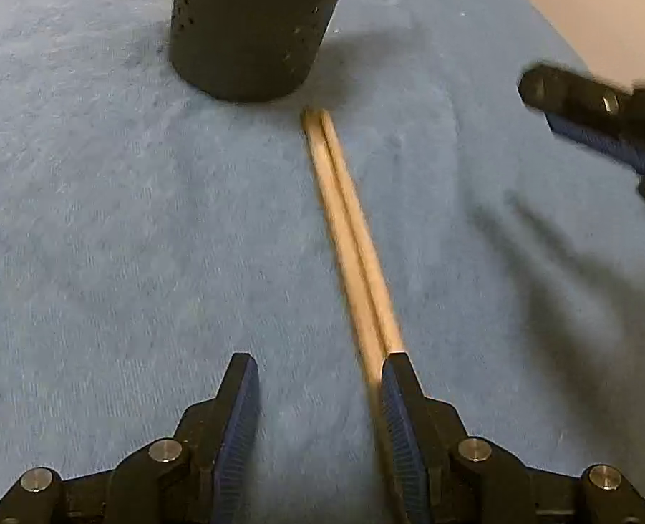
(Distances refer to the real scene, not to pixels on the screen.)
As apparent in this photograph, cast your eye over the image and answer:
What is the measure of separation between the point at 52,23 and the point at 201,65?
0.356 feet

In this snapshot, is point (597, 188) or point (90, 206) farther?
point (597, 188)

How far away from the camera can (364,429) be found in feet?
0.449

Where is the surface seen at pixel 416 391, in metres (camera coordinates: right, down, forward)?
(0.023, 0.032, 0.103)

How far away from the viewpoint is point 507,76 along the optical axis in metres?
0.284

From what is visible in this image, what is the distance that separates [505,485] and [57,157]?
0.183 metres

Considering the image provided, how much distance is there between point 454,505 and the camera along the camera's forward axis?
2.72 inches

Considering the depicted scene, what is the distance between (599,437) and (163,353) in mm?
186

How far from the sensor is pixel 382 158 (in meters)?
0.200

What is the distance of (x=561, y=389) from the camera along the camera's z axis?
167 millimetres

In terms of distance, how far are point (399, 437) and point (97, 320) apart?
0.325 ft

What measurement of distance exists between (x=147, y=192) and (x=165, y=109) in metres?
0.046

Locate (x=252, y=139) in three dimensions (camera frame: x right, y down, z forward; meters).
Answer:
(-0.030, -0.053, 0.183)

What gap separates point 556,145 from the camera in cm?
25.8

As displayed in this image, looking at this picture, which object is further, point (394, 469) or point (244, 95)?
point (244, 95)

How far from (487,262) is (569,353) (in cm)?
5.9

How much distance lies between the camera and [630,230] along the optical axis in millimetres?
242

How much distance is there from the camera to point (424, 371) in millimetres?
154

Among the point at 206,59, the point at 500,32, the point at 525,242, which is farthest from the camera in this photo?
the point at 500,32

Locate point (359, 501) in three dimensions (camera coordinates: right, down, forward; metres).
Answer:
(0.012, 0.076, 0.125)

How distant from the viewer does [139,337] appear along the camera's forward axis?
0.131 meters

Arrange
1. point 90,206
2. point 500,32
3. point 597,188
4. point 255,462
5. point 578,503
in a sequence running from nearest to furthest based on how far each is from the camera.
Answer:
point 578,503 → point 255,462 → point 90,206 → point 597,188 → point 500,32
